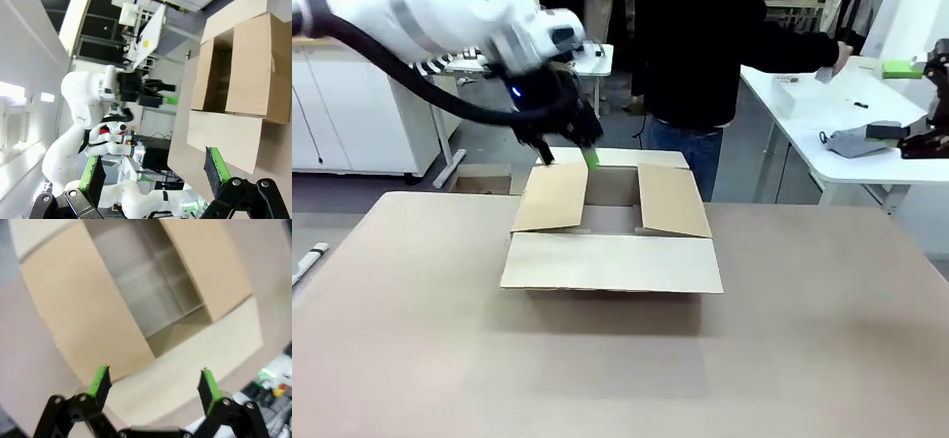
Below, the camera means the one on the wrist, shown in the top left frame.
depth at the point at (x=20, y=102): 272 cm
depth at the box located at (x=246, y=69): 41 cm
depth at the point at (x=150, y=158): 197 cm
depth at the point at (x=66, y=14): 547 cm
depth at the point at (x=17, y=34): 212 cm
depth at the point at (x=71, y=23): 553 cm
